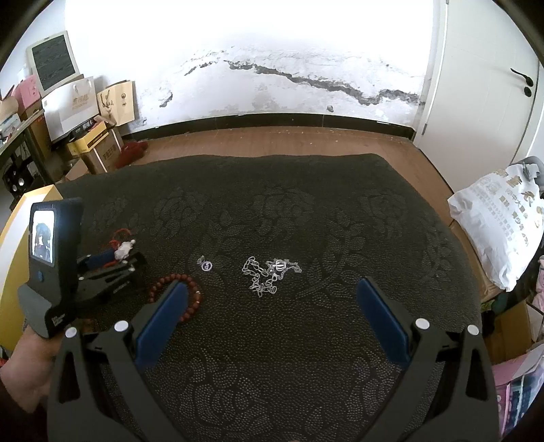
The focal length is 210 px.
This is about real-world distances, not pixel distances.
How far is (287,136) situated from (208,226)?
1212mm

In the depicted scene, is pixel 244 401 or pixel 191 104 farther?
pixel 191 104

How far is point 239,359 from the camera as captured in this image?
0.171 meters

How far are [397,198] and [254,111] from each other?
132.7 cm

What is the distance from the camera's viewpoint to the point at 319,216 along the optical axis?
0.937ft

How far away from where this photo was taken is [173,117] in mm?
1320

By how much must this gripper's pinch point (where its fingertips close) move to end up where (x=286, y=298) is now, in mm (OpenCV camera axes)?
(13, 44, 83)

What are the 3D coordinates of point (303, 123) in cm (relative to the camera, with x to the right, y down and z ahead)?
(21.7, -73.1, 140.0)

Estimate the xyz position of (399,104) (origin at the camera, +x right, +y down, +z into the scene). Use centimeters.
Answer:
(96.7, -91.5, 120.1)

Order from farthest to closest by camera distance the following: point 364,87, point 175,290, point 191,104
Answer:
point 191,104 > point 364,87 > point 175,290

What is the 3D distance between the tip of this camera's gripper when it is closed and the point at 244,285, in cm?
10.5

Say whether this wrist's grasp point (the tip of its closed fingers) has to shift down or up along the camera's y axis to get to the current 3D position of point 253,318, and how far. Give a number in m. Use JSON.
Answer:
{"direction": "down", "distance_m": 0.062}

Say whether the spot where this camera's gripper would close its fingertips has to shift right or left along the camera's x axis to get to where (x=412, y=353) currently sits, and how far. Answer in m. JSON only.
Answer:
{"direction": "right", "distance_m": 0.049}

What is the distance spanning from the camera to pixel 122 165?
1193 mm

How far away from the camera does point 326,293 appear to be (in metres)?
0.215

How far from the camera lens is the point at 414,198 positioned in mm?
312

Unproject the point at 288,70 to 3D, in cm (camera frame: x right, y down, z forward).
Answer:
(9.9, -100.8, 110.7)

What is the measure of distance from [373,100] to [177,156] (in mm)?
1450

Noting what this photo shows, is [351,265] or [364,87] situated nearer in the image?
[351,265]

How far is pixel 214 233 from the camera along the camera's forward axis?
269 millimetres

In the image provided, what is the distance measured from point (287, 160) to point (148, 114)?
60.73 inches

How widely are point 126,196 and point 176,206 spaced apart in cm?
13.5

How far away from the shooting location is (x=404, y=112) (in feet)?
4.090

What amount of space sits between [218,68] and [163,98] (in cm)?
47.8

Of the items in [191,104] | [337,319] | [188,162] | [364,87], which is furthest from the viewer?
[191,104]

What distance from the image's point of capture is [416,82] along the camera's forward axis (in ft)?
3.369

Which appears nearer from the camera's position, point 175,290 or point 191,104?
point 175,290
